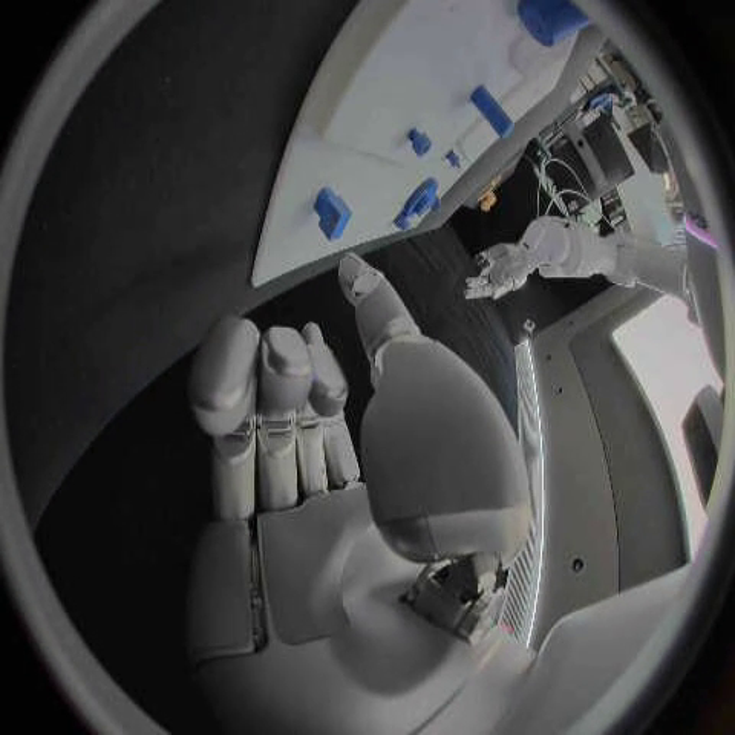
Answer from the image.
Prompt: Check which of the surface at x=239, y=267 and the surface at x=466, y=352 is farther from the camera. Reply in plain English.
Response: The farther one is the surface at x=466, y=352.

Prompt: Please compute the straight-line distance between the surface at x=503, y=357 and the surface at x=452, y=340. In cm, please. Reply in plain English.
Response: Around 114 centimetres, point to point.

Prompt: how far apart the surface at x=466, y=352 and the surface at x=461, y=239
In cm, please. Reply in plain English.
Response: Straight line: 155 centimetres.

